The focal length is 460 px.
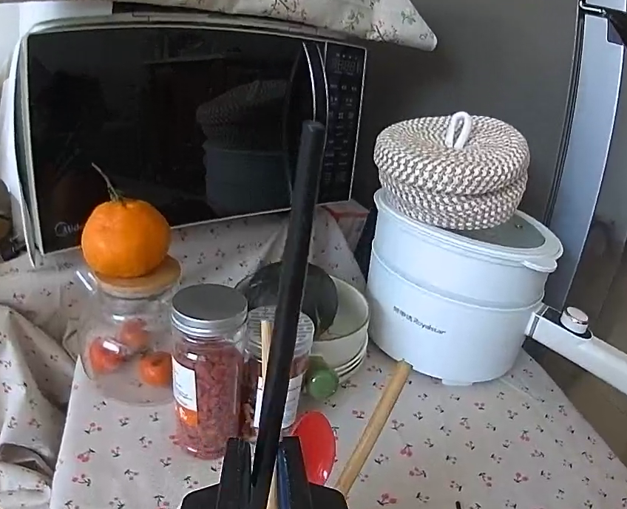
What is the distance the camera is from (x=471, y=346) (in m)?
0.479

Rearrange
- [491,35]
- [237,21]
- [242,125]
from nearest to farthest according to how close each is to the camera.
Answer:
[237,21] < [242,125] < [491,35]

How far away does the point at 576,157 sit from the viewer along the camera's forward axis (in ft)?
1.888

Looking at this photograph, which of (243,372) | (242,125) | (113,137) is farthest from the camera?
(242,125)

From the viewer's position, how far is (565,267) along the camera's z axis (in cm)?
61.6

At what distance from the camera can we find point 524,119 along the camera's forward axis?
0.628 metres

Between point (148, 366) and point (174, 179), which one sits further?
point (174, 179)

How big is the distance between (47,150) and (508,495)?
56.9 cm

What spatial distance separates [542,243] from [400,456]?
0.290m

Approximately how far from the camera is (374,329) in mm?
544

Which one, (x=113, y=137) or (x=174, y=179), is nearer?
(x=113, y=137)

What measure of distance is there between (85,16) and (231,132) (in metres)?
0.232

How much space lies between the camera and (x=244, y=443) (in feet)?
0.360

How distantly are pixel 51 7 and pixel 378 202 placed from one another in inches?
16.26

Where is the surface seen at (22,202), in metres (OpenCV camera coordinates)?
(-0.307, -0.069, 0.414)

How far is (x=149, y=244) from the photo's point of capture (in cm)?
38.1

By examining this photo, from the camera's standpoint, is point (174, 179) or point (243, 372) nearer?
point (243, 372)

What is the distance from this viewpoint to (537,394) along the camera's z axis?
513 mm

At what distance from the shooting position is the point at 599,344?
0.438 m

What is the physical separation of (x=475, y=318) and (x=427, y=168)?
0.168 meters

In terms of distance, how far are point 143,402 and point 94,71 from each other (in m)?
0.345

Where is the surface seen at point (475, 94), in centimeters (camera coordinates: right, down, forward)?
(26.7, -27.1, 68.5)

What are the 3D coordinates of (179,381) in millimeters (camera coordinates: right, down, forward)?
(-106, 99, 336)
